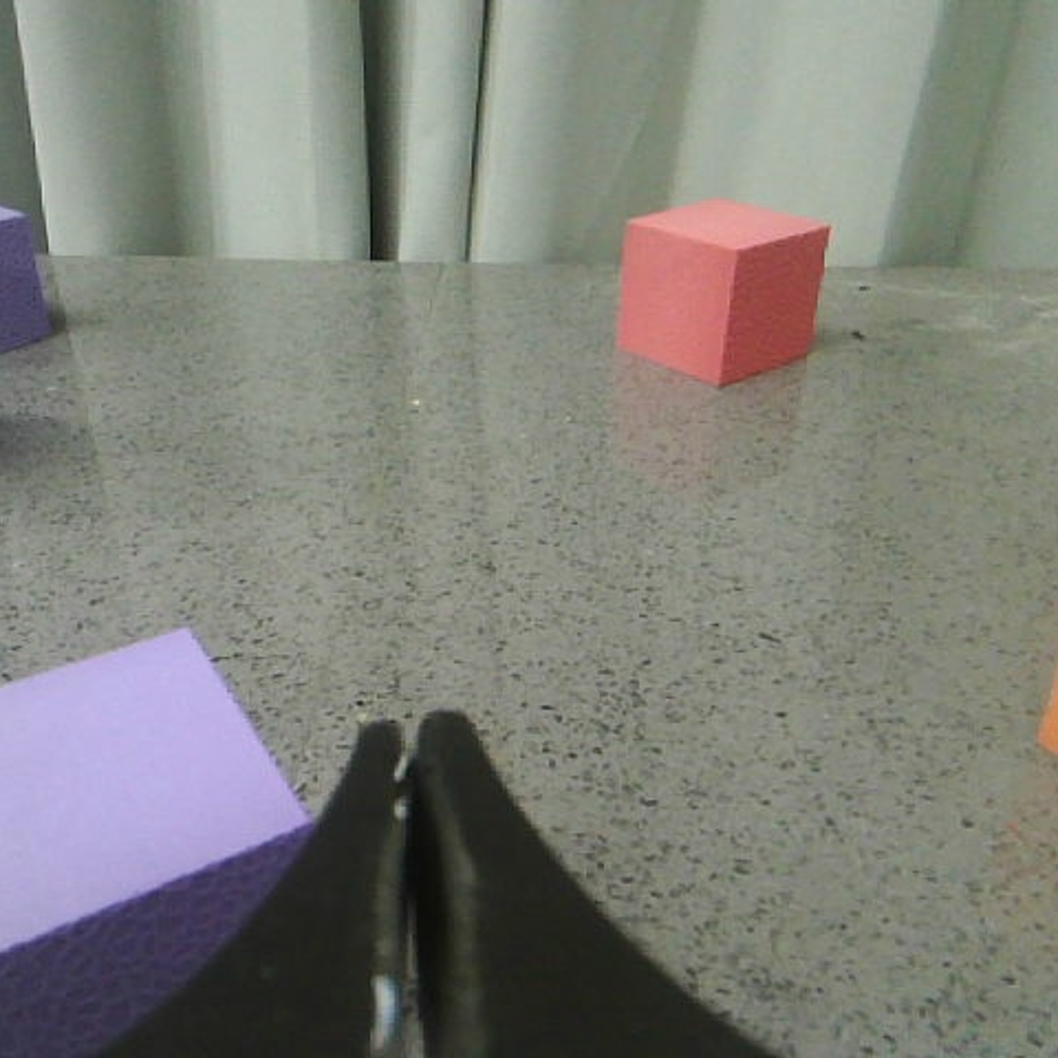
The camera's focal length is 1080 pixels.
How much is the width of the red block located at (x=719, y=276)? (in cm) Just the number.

8.3

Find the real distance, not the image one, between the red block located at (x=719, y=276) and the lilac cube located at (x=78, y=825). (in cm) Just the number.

35.9

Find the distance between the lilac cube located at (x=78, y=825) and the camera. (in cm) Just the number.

16.9

